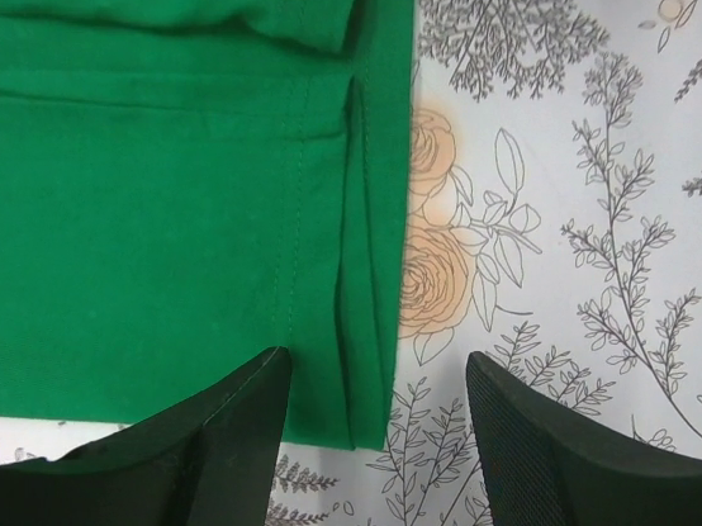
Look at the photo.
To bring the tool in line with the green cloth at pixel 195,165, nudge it left.
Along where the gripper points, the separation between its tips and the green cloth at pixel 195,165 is 5 centimeters.
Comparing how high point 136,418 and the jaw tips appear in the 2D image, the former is lower.
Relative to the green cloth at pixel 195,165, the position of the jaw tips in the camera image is lower.
